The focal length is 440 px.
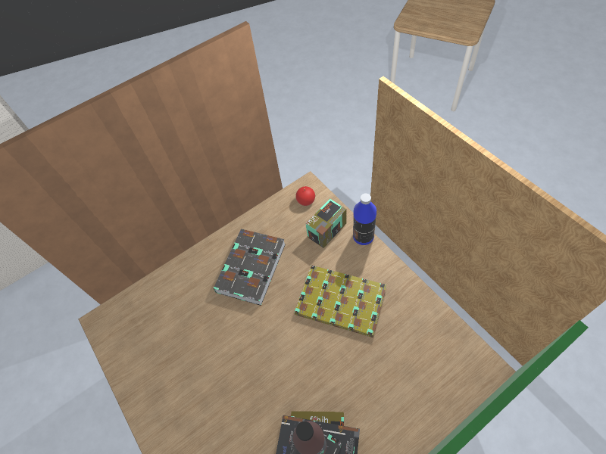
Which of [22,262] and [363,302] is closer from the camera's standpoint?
[363,302]

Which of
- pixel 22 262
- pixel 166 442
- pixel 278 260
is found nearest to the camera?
pixel 166 442

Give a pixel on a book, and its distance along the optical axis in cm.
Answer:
[341,300], 130.3 cm

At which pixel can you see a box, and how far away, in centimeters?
(326, 223), 137.5 centimeters

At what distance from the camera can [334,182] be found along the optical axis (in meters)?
2.37

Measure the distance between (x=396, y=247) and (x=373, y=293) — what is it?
0.86m

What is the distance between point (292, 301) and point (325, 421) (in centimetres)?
35.2

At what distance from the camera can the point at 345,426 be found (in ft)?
3.67

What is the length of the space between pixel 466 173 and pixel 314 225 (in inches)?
20.10

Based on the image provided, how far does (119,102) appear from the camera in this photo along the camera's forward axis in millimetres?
1272

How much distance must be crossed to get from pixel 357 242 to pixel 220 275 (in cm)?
44.4

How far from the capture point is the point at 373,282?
1325 millimetres

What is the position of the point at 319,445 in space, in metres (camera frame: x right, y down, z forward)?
(0.031, 0.412, 0.834)

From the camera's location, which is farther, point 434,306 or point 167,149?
point 167,149

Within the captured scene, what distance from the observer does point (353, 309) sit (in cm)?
128.6

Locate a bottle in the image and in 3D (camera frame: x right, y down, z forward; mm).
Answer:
(364, 220), at (181, -19, 1298)

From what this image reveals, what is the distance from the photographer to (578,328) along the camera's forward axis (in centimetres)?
86.1

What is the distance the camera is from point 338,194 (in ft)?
7.62

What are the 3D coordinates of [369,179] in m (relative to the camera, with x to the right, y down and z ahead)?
(0.354, -0.253, 2.359)

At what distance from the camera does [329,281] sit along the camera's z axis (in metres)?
1.34
